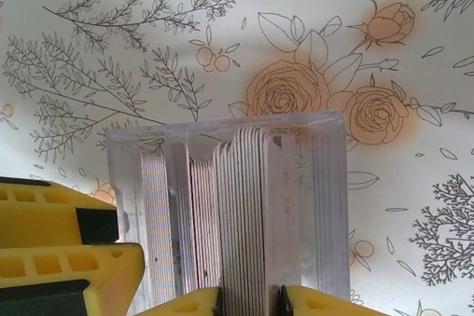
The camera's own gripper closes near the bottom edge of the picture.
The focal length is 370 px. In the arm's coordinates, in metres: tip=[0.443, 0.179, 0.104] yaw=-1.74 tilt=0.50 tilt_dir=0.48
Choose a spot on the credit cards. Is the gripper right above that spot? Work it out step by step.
Credit cards: pixel (247, 202)
Going straight down, the gripper lands at: (252, 303)
Gap right in the picture ~ 0.000 m
Gap up in the picture ~ 0.026 m
Picture right, in the arm's axes = (cos(yaw), sin(yaw)) = (cos(-1.74), sin(-1.74)) = (-0.168, -0.986)
Picture up, in the arm's axes = (-sin(yaw), cos(yaw)) = (0.986, -0.168)
Move = gap right * picture right + gap up * picture up = 0.000 * (-0.168, -0.986) + 0.026 * (0.986, -0.168) = (0.026, -0.004) m
New position = tip + move = (0.443, 0.179) + (0.026, -0.004) = (0.469, 0.175) m
Distance to move = sqrt(0.026**2 + (-0.004)**2) = 0.026 m
Lined up (within 0.02 m)? 0.026 >= 0.02, so no
